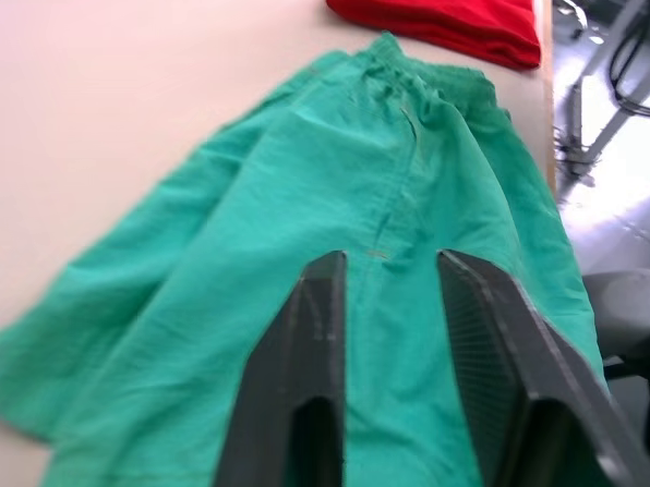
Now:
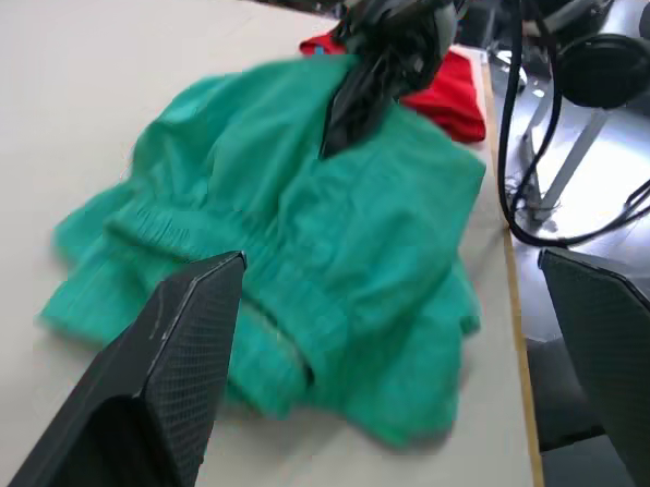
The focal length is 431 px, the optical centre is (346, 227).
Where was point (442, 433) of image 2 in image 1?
hidden
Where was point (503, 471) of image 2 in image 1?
hidden
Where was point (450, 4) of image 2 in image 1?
out of view
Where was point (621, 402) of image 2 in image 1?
on the gripper
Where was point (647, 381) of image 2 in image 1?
on the gripper
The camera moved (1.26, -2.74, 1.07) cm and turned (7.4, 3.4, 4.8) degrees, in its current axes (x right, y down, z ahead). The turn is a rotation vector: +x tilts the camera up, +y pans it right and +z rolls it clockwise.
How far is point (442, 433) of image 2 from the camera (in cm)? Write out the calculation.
Match in image 1: hidden, so can't triangulate
Depth ≈ 20.5 cm
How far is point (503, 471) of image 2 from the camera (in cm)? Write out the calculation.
Match in image 1: hidden, so can't triangulate
Depth ≈ 19.9 cm
